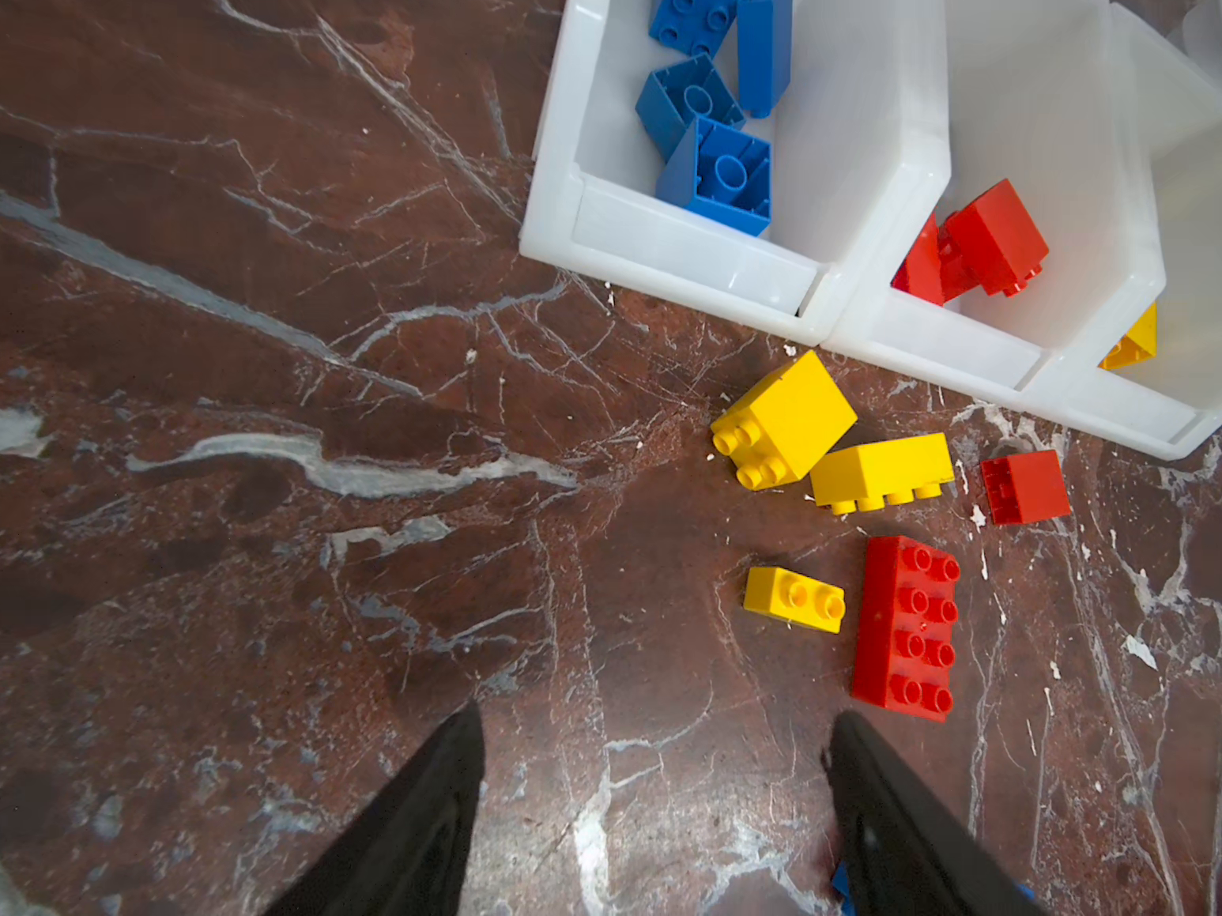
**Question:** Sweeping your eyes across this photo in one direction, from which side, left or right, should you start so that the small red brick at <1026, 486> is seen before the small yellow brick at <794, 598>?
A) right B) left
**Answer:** A) right

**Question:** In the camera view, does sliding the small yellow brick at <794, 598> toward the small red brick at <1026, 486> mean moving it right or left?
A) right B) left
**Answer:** A) right

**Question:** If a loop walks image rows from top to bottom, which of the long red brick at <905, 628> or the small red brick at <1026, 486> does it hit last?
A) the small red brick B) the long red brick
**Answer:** B) the long red brick

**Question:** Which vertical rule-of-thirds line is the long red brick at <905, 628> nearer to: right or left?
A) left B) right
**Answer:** B) right

